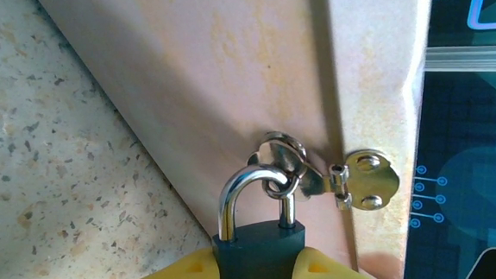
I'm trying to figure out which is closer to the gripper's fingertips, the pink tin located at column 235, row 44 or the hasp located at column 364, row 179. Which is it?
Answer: The hasp.
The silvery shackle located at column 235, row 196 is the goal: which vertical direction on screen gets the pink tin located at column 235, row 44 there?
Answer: Down.
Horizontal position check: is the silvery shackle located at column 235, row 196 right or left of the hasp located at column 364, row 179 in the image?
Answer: Left.
